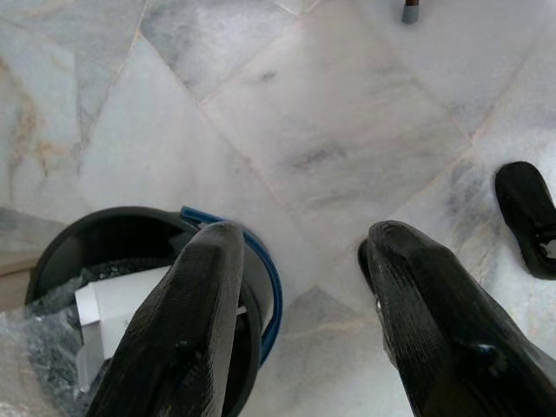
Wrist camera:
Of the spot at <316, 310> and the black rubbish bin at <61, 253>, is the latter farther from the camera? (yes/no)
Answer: no
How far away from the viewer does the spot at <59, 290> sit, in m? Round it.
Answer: 0.44
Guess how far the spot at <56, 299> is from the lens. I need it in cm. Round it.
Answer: 43
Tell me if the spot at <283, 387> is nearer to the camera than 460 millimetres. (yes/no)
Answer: no
